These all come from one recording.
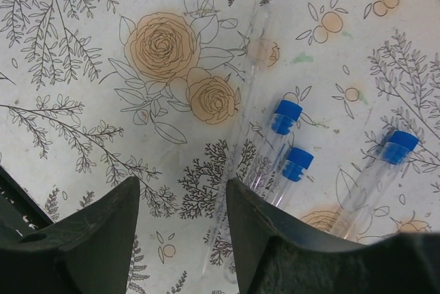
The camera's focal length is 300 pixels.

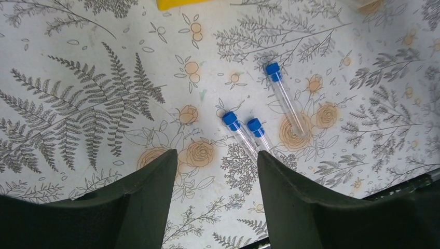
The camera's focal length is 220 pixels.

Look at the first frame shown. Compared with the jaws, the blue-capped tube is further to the right in the image.
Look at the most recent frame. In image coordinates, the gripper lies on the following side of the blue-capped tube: left.
